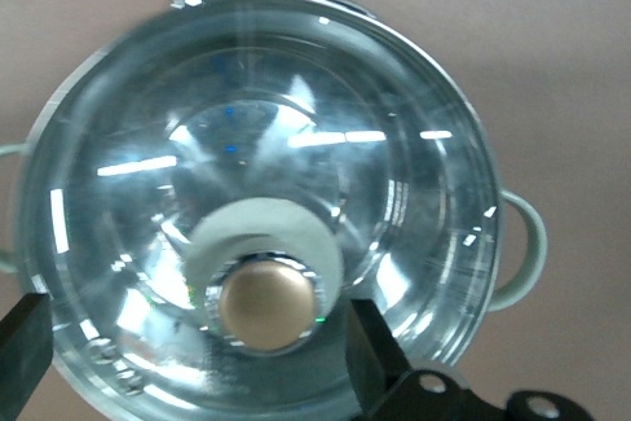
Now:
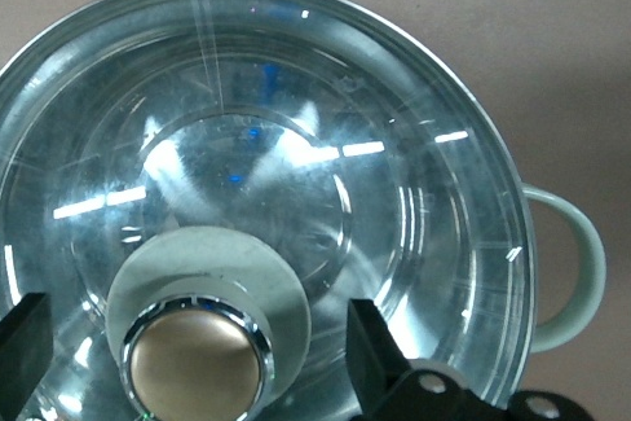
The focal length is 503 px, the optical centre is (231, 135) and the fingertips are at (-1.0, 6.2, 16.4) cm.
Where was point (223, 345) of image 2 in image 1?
[289, 288]
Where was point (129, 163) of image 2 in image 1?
[165, 134]
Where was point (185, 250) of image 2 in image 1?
[253, 216]
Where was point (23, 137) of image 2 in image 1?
[93, 113]
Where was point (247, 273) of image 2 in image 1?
[300, 237]
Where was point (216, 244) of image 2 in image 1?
[276, 212]
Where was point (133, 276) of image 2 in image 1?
[212, 234]
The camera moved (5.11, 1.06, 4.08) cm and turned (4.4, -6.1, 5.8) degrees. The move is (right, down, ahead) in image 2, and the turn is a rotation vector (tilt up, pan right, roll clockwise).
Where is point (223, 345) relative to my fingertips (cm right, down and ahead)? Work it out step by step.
Match in image 1: (289, 288)
Lens distortion: small
Corrected for the turn = (289, 288) rotated by (-4.4, 6.1, -5.8) degrees = (364, 325)
Disparity in x = 364 − 223 = 141 px
Pixels from centre = 364 − 231 = 133 px
Depth = (focal length × move right − pixels from centre × move ahead) / disparity = (503 × 5.11 − 133 × 4.08) / 141 = (2570.33 − 542.64) / 141 = 2027.69 / 141 = 14.4 cm
Right of the camera = (x − centre x) × depth / focal length = (223 − 231) × 14.4 / 503 = -0.2 cm
Down from the camera = (y − centre y) × depth / focal length = (345 − 135) × 14.4 / 503 = 6.0 cm
From the fingertips = (right, down, depth) − fingertips = (-0.2, 6.0, 14.4) − (-1.0, 6.2, 16.4) = (0.8, -0.2, -2.0) cm
If I closed now, would that point be between the fingertips? yes
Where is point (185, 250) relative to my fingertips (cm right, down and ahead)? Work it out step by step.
Match in image 1: (253, 216)
Lens distortion: small
Corrected for the turn = (253, 216) rotated by (-4.4, 6.1, -5.8) degrees = (318, 252)
Disparity in x = 318 − 185 = 133 px
Pixels from centre = 318 − 231 = 87 px
Depth = (focal length × move right − pixels from centre × move ahead) / disparity = (503 × 5.11 − 87 × 4.08) / 133 = (2570.33 − 354.96) / 133 = 2215.37 / 133 = 16.7 cm
Right of the camera = (x − centre x) × depth / focal length = (185 − 231) × 16.7 / 503 = -1.5 cm
Down from the camera = (y − centre y) × depth / focal length = (250 − 135) × 16.7 / 503 = 3.8 cm
From the fingertips = (right, down, depth) − fingertips = (-1.5, 3.8, 16.7) − (-1.0, 6.2, 16.4) = (-0.5, -2.4, 0.3) cm
If I closed now, would that point be between the fingertips? no
